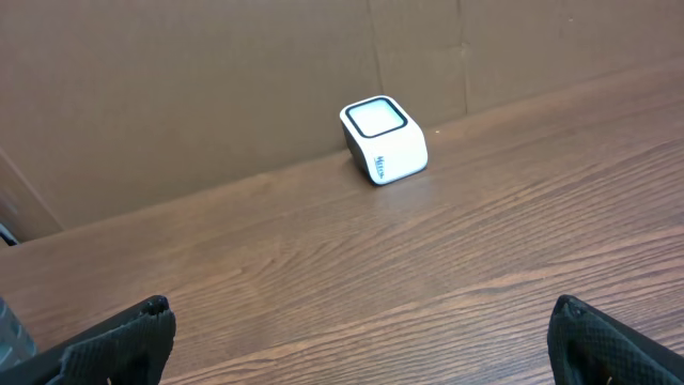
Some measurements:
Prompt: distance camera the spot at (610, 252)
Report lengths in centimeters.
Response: About 29.9 centimeters

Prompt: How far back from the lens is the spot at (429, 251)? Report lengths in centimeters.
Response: About 35.5 centimeters

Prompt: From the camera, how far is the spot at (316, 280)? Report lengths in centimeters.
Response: About 35.6 centimeters

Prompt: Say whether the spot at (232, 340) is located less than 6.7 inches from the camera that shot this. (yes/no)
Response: No

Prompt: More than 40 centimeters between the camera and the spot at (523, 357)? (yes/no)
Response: No

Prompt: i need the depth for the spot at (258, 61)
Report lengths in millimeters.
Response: About 558 millimeters

